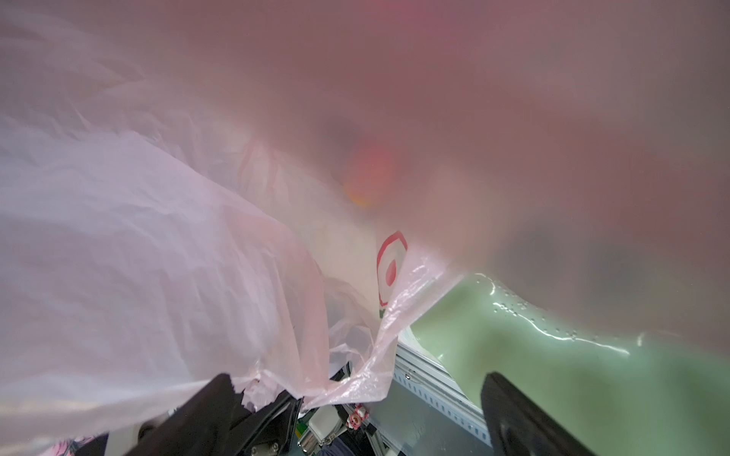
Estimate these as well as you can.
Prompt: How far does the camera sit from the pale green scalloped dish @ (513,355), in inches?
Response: 9.3 inches.

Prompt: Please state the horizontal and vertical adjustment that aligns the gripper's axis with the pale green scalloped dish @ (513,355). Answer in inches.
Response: Right 5.8 inches, down 4.2 inches.

